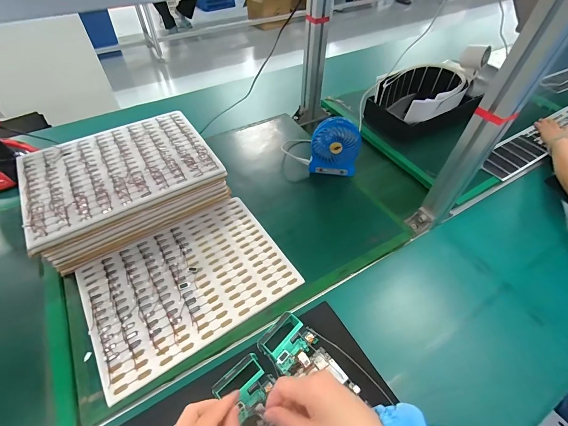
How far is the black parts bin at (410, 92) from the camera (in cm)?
79.2
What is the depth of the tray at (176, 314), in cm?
50.4
